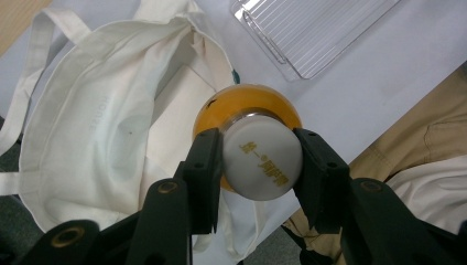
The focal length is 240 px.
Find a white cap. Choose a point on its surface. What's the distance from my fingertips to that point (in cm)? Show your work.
Where the fingertips would meet: at (253, 148), depth ≈ 11.4 cm
White cap: at (261, 144), depth ≈ 8.9 cm
Forward = object depth - fingertip depth = 8.9 - 11.4 = -2.5 cm
Right of the fingertips ≈ 0.1 cm
Down from the fingertips ≈ -0.3 cm
Total distance = √(forward² + right² + down²) = √((-2.5)² + 0.1² + (-0.3)²) = 2.5 cm
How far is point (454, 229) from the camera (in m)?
0.406
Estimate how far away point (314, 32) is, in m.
0.363
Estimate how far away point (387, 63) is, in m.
0.374
